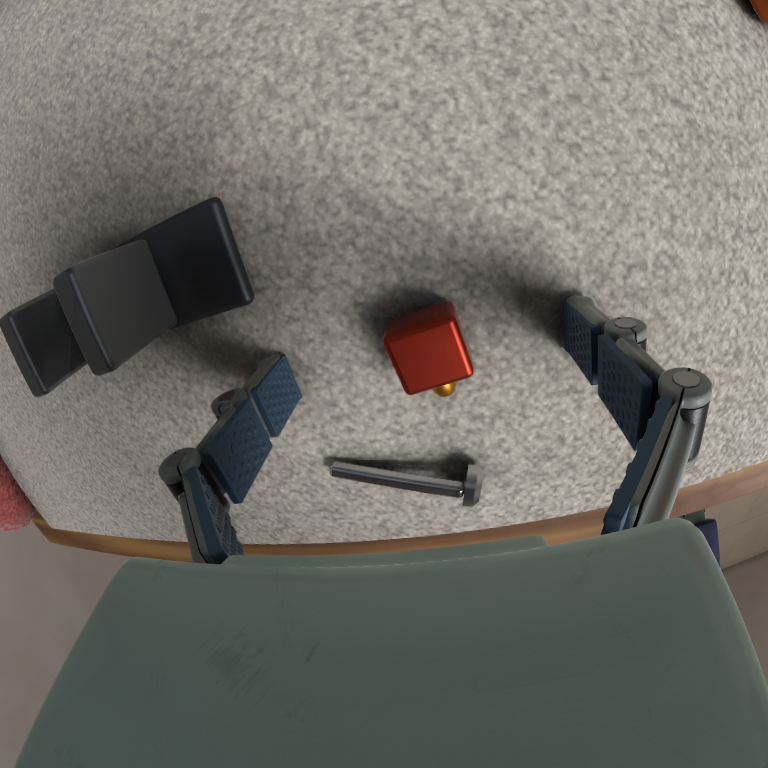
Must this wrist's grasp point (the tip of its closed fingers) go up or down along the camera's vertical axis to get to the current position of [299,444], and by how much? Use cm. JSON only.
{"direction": "down", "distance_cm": 4.4}

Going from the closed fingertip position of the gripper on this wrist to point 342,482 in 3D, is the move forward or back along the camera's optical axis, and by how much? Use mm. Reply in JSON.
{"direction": "forward", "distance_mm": 51}

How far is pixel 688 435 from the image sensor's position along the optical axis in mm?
78

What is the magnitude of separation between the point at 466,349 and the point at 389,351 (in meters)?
0.03

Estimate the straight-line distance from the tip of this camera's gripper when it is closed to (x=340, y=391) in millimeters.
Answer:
46

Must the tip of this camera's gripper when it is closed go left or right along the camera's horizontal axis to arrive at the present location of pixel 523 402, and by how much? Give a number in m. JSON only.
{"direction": "right", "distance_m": 0.050}

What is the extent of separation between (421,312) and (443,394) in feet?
0.12

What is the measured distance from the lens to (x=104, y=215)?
0.16m

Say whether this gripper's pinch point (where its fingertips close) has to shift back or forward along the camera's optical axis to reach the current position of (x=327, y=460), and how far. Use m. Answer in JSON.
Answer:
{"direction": "forward", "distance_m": 0.044}

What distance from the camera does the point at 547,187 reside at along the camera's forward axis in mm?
134

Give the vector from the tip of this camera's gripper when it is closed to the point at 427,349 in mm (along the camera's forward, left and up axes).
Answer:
(-19, 0, 1)

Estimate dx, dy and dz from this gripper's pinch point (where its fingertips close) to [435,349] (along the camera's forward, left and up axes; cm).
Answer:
(-1.9, -0.3, 0.1)

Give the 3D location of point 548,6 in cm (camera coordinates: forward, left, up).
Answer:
(9.5, -6.3, 14.5)

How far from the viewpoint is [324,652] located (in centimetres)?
3.7

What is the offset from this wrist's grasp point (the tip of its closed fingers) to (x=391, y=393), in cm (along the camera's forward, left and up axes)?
(1.9, 1.3, -1.6)

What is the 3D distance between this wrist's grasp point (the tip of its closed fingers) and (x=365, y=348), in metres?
0.03

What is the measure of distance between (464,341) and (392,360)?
0.03m

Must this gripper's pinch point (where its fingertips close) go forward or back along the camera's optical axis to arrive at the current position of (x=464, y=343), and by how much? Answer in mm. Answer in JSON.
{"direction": "back", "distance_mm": 19}

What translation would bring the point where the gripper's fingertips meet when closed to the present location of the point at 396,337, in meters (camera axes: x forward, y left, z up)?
(-0.019, 0.012, 0.006)

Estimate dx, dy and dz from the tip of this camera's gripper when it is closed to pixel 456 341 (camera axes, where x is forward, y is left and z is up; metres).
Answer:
(-0.021, -0.010, 0.004)
